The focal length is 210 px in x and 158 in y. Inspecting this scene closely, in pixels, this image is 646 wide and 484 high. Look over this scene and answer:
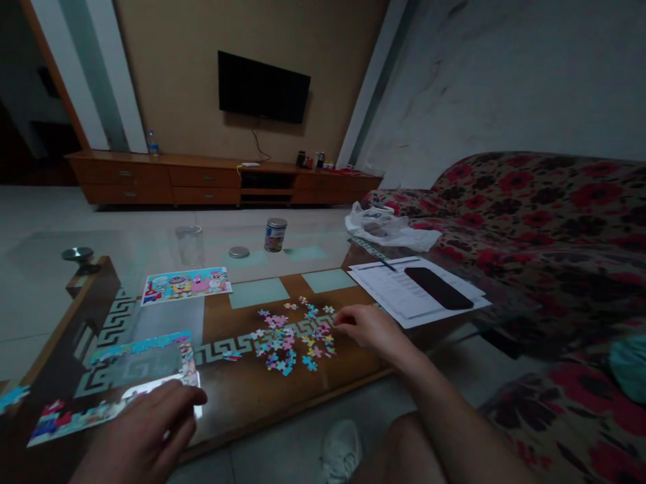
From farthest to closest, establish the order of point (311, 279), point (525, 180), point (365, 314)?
1. point (525, 180)
2. point (311, 279)
3. point (365, 314)

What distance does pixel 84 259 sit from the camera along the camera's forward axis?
0.437 metres

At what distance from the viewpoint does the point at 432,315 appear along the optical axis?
48.5 centimetres

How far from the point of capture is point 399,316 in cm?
45.9

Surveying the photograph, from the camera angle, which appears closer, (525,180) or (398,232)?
(398,232)

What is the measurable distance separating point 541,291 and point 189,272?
1146 mm

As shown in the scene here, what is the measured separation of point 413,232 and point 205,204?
4.945 feet

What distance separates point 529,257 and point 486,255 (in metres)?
0.129

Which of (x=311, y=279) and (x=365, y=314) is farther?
(x=311, y=279)

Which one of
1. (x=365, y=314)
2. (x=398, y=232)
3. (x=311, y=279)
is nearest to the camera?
(x=365, y=314)

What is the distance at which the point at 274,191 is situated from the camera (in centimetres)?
177.2

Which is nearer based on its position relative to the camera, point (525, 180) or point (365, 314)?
point (365, 314)

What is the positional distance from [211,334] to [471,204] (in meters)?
1.632

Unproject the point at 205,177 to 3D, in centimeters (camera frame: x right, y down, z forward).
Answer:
(-85.3, -62.7, 141.6)

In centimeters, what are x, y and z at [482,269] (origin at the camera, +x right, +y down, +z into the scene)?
(63.4, 14.6, 95.3)

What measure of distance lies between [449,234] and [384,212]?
1.695 ft

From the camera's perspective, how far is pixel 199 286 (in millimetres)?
406

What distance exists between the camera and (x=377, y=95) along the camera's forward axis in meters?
1.899

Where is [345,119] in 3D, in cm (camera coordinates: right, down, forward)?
(20.9, -155.7, 203.0)

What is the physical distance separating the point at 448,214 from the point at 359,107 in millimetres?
1571

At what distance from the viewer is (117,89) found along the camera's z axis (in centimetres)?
106.5

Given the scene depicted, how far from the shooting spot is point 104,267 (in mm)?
506

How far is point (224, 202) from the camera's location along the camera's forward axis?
1.600 m
